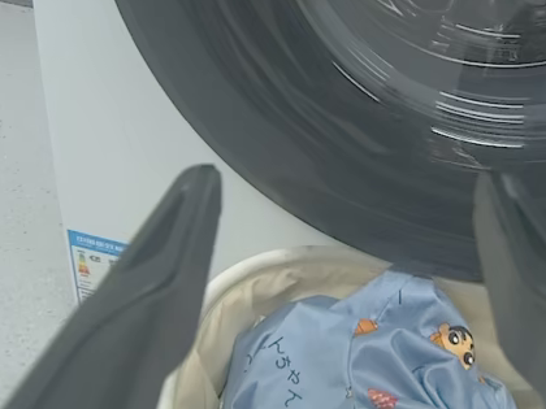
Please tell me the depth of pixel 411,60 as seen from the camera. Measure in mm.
411 millimetres
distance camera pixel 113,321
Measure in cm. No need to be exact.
8 centimetres
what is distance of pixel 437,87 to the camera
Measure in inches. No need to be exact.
16 inches
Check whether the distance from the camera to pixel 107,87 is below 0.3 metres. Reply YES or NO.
NO
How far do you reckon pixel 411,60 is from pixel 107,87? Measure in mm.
217 millimetres
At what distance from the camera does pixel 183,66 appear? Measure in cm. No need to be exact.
40 centimetres
